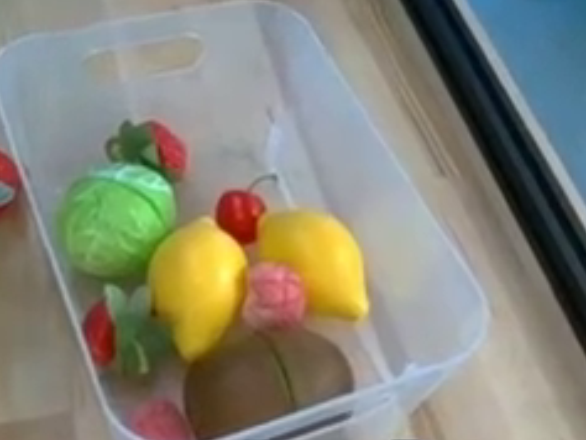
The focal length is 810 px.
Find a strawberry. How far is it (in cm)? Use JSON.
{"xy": [147, 147], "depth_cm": 36.3}
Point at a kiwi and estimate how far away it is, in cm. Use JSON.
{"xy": [268, 374], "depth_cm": 30.3}
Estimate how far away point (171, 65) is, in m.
0.393
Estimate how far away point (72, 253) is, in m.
0.341
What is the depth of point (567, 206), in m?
0.400
